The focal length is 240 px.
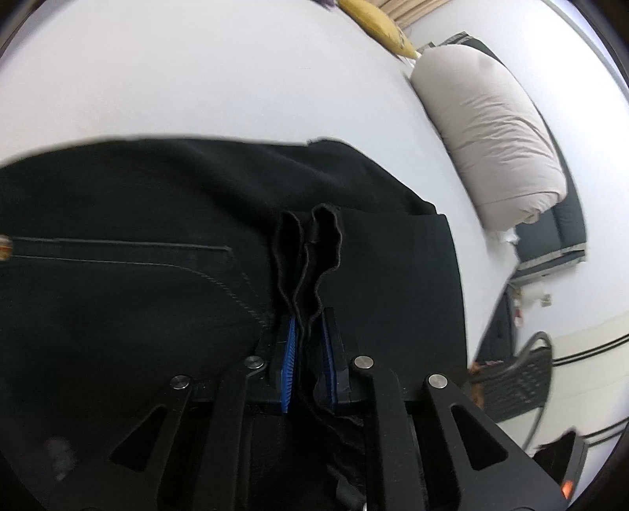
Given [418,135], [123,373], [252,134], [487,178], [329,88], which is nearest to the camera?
[123,373]

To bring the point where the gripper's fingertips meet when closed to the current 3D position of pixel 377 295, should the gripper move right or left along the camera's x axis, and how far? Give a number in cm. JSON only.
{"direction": "right", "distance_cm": 4.0}

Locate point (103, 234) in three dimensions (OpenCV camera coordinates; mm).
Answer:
(-83, -10, 71)

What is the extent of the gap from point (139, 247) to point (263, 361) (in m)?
0.067

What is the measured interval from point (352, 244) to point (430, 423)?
107mm

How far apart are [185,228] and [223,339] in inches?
2.01

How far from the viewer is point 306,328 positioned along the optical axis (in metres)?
0.111

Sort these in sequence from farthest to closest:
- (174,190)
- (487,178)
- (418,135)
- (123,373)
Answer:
(487,178) → (418,135) → (174,190) → (123,373)

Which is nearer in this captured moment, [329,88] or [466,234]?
[329,88]

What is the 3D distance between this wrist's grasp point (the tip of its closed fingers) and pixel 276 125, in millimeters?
137

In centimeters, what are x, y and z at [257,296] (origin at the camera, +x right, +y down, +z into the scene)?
(-2.5, 1.7, 11.0)

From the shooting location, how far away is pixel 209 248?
0.332 ft

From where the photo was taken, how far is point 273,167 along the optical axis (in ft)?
0.425

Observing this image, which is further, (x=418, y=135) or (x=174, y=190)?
(x=418, y=135)

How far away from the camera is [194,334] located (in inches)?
3.50

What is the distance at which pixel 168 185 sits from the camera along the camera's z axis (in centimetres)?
9.2

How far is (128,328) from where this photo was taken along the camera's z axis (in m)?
0.072

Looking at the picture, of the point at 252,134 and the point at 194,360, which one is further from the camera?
the point at 252,134

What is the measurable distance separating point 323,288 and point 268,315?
0.032 m

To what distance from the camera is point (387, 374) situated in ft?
0.232

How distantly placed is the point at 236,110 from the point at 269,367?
15.6 cm

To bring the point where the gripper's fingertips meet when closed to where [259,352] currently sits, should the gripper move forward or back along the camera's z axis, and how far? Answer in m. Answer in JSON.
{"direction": "back", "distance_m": 0.047}

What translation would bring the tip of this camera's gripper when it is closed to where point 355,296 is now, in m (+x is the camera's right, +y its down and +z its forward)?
(0.025, -0.014, 0.004)

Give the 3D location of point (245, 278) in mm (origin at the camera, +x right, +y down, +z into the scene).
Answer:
(-30, 9, 109)

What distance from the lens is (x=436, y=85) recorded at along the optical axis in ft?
1.774

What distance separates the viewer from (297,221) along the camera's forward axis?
4.99 inches

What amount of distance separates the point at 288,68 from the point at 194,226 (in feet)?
0.651
